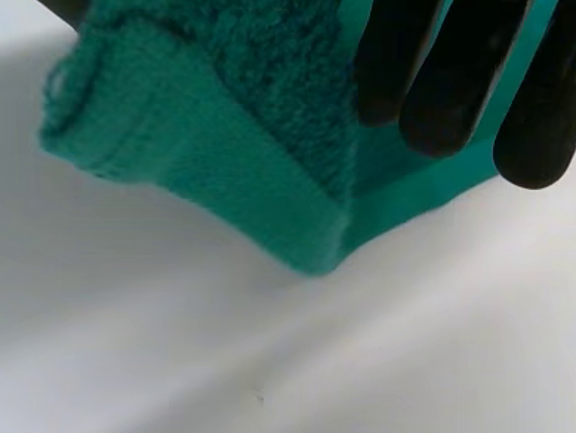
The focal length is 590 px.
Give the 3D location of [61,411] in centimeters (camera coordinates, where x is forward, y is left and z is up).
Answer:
(23.0, 8.2, -7.1)

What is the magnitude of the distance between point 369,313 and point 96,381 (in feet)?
0.362

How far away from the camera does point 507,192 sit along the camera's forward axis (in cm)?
26.7

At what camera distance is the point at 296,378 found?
0.248 metres

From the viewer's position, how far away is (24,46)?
0.762 ft

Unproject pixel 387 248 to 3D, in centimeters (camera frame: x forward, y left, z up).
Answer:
(25.5, -4.4, -1.4)

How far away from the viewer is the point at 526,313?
27.0 cm

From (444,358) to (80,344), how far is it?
0.498 ft

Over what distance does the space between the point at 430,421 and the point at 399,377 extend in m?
0.026

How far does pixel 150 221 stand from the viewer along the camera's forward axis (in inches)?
9.35

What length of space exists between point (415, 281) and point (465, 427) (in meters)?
0.073

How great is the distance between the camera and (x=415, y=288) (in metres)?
0.258

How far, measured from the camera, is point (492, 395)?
26.9cm

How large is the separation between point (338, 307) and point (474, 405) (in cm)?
8.2

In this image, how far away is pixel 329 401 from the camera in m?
0.252

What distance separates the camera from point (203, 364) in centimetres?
24.1

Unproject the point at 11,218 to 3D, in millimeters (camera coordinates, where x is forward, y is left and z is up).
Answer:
(228, 102, 0)

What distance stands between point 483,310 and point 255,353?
0.105 meters
